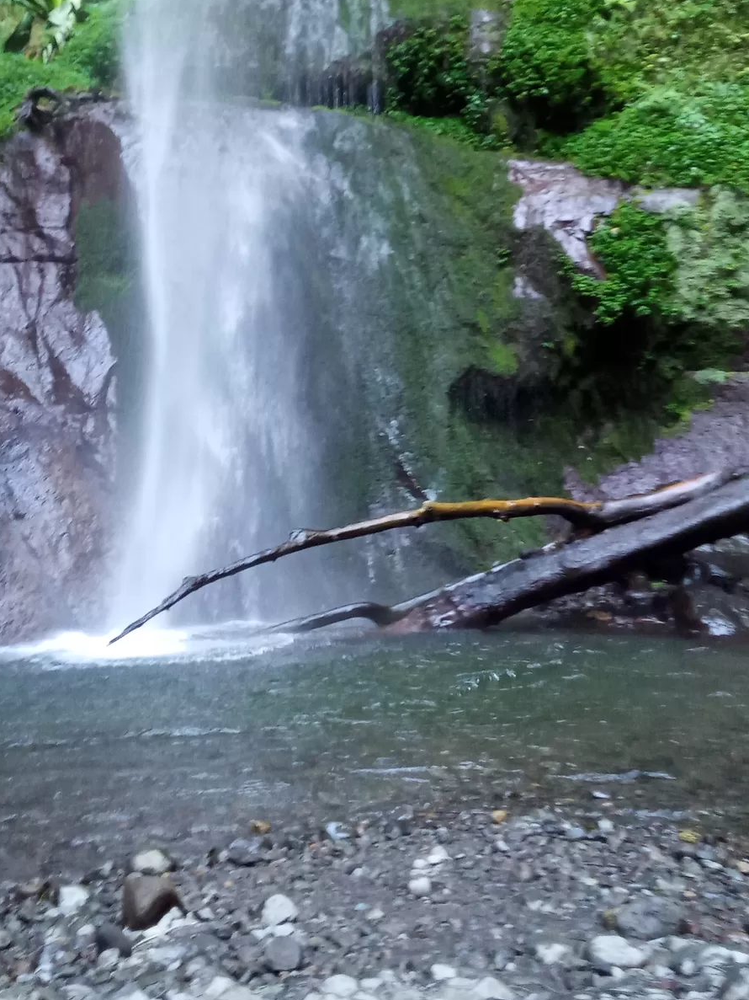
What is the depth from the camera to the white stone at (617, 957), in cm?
230.5
